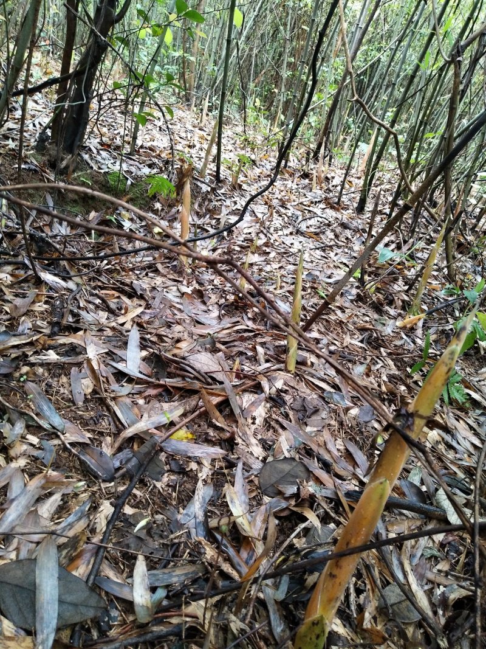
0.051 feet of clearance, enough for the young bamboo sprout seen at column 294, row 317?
No.
